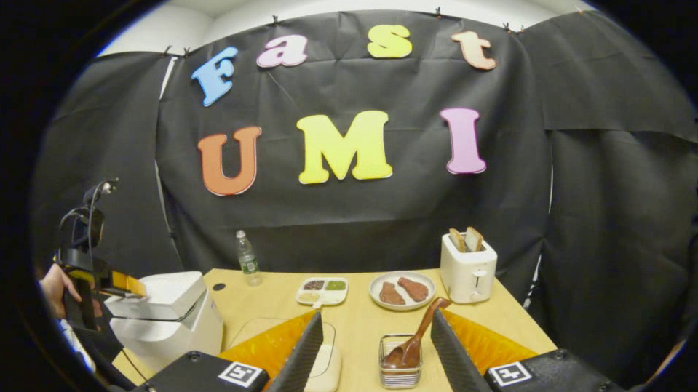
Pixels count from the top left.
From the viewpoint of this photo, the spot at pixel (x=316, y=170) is 89.6 centimeters away.
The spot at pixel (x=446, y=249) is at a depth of 63.2 centimeters.
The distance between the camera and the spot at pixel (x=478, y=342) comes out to 7.9 centimeters.
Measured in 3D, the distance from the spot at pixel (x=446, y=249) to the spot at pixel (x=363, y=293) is 30.1 centimeters.
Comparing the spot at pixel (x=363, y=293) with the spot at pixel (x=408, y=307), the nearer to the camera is the spot at pixel (x=408, y=307).
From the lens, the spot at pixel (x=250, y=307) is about 60.0 centimeters away.
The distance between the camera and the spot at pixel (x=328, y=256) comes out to 89.7 centimeters.
